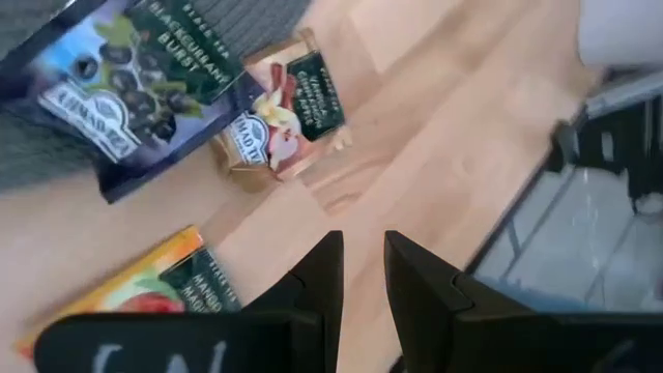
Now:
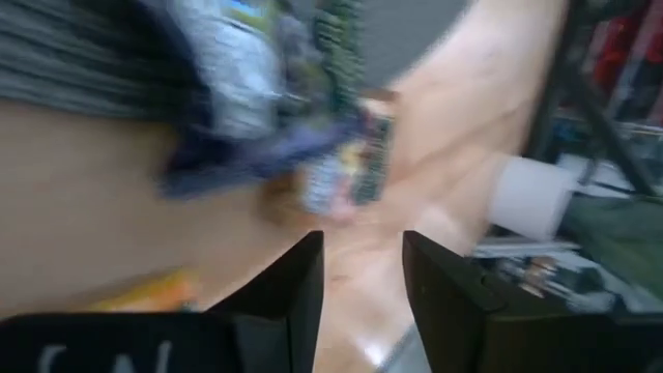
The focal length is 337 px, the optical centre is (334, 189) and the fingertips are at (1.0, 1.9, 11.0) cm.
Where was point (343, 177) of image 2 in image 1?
[271, 129]
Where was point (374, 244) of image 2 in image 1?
[380, 157]
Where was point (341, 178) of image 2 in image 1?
[270, 131]
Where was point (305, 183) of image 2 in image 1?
[233, 147]
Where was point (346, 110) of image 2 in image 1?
[218, 87]
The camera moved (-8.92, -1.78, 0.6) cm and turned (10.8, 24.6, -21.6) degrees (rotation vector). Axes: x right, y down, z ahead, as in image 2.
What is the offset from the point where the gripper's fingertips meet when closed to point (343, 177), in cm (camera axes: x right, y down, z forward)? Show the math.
Match in image 1: (271, 129)
Lens distortion: small
Corrected for the turn = (271, 129) rotated by (-10.8, -24.6, 21.6) degrees = (125, 136)
Disparity in x = 125 − 343 = -218 px
Pixels from centre = 125 − 334 = -209 px
Depth = (focal length × move right − pixels from centre × move ahead) ÷ disparity = (337 × (-8.92) − (-209) × 0.6) ÷ (-218) = (-3006.04 − (-125.4)) ÷ (-218) = -2880.64 ÷ (-218) = 13.2 cm
Right of the camera = (x − centre x) × depth ÷ focal length = (343 − 334) × 13.2 ÷ 337 = 0.4 cm
Down from the camera = (y − centre y) × depth ÷ focal length = (177 − 189) × 13.2 ÷ 337 = -0.5 cm
Offset = (right, down, depth) − fingertips = (0.4, -0.5, 13.2) − (1.0, 1.9, 11.0) = (-0.6, -2.4, 2.2) cm
Between the fingers? no
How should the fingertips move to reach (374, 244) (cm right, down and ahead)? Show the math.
Match in image 1: (380, 157)
Lens distortion: small
Corrected for the turn = (380, 157) rotated by (-10.8, -24.6, 21.6) degrees = (232, 212)
Disparity in x = 232 − 374 = -142 px
Pixels from centre = 232 − 334 = -102 px
Depth = (focal length × move right − pixels from centre × move ahead) ÷ disparity = (337 × (-8.92) − (-102) × 0.6) ÷ (-142) = (-3006.04 − (-61.2)) ÷ (-142) = -2944.84 ÷ (-142) = 20.7 cm
Right of the camera = (x − centre x) × depth ÷ focal length = (374 − 334) × 20.7 ÷ 337 = 2.5 cm
Down from the camera = (y − centre y) × depth ÷ focal length = (244 − 189) × 20.7 ÷ 337 = 3.4 cm
Offset = (right, down, depth) − fingertips = (2.5, 3.4, 20.7) − (1.0, 1.9, 11.0) = (1.5, 1.5, 9.7) cm
Between the fingers? no
